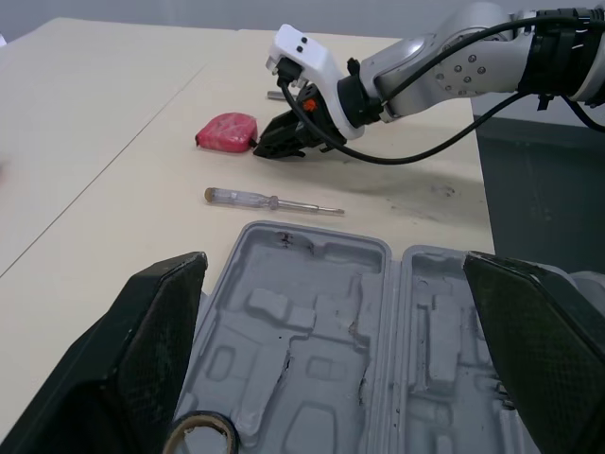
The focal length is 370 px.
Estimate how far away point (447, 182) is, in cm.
36.3
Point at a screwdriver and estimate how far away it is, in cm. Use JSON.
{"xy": [215, 196], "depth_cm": 34.8}
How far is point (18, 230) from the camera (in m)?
0.330
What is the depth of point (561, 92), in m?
0.268
